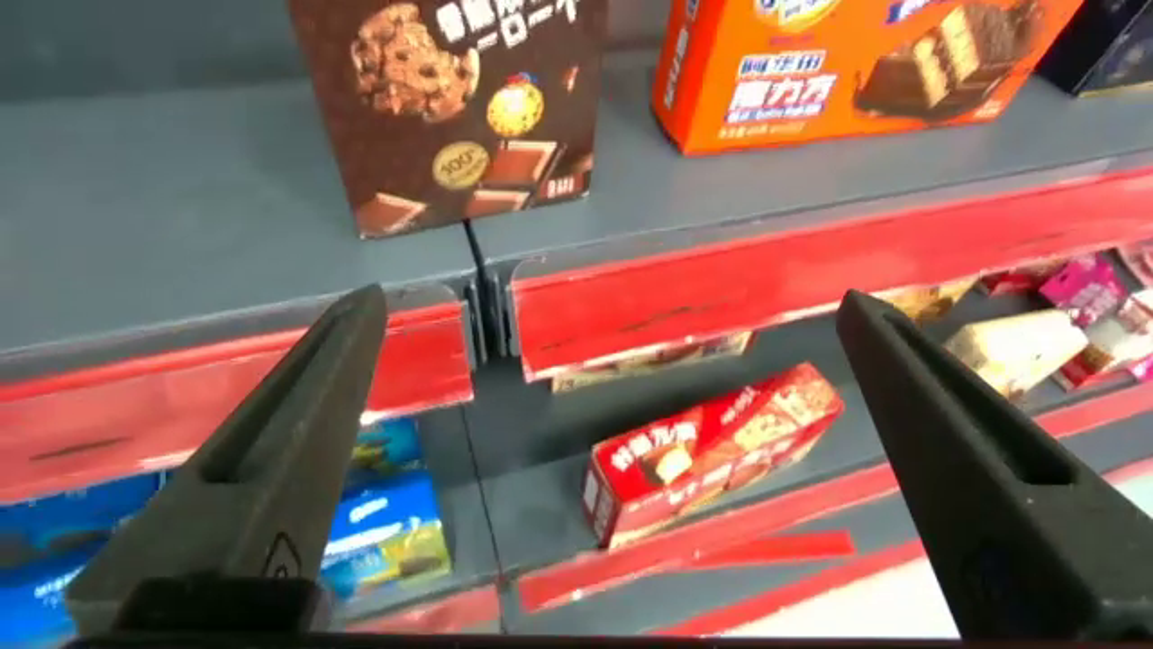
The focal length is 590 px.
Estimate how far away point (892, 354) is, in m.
0.100
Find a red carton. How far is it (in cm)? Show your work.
Position in the image: (710, 449)
Edge pixels: (585, 508), (833, 385)
Size in the image = sqrt((833 - 585)^2 + (508 - 385)^2) = 277 px
Real size ≈ 20.0 cm
Depth = focal length * real size / size in the image = 590 * 20.0 / 277 = 42.6 cm
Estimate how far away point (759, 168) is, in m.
0.231
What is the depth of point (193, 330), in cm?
18.9
